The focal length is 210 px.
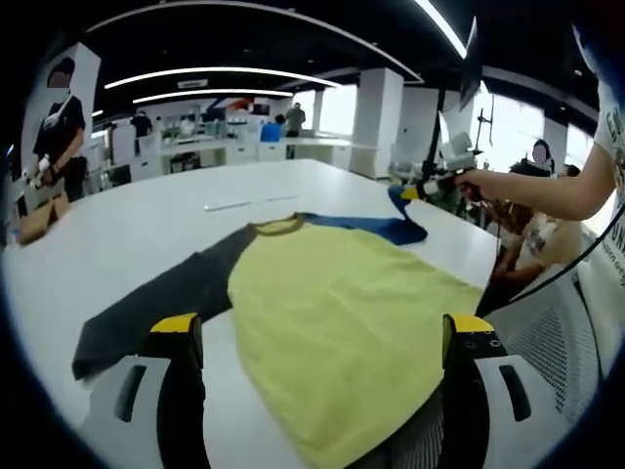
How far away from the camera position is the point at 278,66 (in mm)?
3737

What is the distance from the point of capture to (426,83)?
130.21 inches

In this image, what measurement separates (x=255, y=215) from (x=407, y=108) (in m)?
4.781

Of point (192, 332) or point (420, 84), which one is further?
point (420, 84)

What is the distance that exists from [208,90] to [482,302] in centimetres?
677.0

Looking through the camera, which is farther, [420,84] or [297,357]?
[420,84]

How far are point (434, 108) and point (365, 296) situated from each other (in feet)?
15.573

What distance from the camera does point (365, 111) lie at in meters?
3.595

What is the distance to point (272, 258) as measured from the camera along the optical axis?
35.0 cm

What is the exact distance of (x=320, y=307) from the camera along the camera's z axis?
0.887ft

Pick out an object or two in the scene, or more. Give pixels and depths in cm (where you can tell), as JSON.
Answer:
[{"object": "dark grey sleeve", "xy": [166, 303], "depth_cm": 21.8}, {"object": "white table", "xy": [146, 220], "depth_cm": 41.8}, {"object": "mesh chair", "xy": [557, 332]}, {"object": "blue sleeve", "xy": [376, 227], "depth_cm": 49.2}]

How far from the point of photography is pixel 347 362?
0.650ft

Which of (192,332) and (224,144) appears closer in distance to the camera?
(192,332)

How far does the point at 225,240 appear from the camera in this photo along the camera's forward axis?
37.7cm

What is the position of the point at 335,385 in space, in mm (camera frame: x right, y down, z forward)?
(15, 159, 171)

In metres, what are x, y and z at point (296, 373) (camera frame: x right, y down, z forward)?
(-0.026, 0.150, 0.182)

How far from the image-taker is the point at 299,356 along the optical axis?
0.202 metres

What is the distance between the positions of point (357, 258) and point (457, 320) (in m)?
0.289
